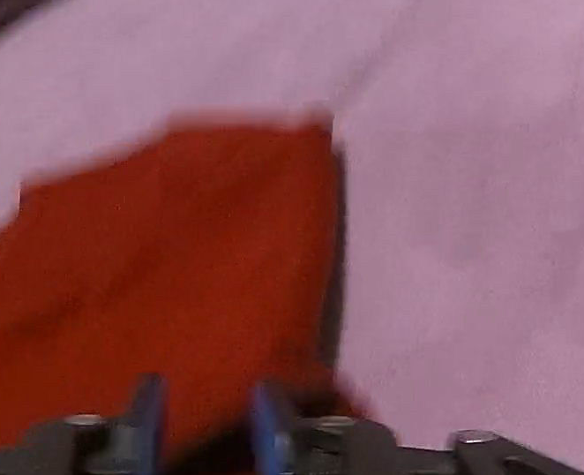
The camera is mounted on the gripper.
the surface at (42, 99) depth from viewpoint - 51.1cm
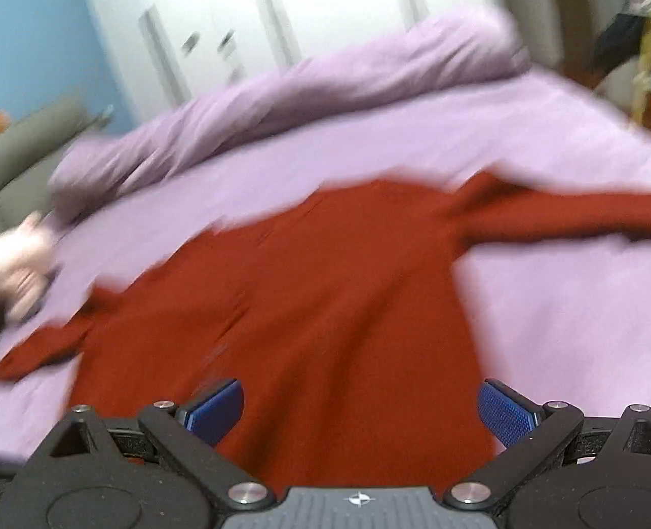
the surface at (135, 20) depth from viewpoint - 196.9cm
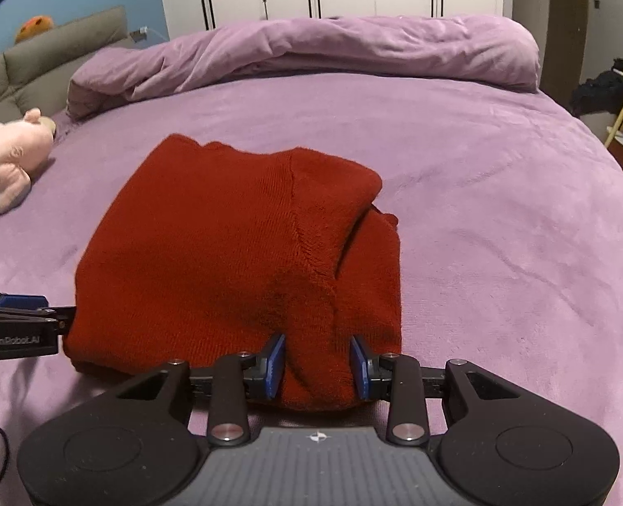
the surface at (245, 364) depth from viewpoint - 9.6cm
